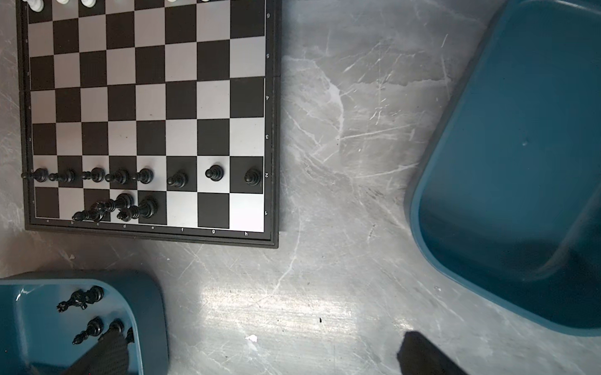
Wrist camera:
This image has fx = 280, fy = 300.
the side tray at (546, 160) depth (from camera): 27.6 centimetres
the surface at (96, 25) depth (from camera): 28.1 centimetres
the surface at (472, 319) depth (from camera): 29.2 centimetres
the surface at (530, 171) depth (from camera): 27.8 centimetres
the surface at (397, 196) depth (from camera): 29.0 centimetres
the surface at (221, 195) depth (from camera): 28.2 centimetres
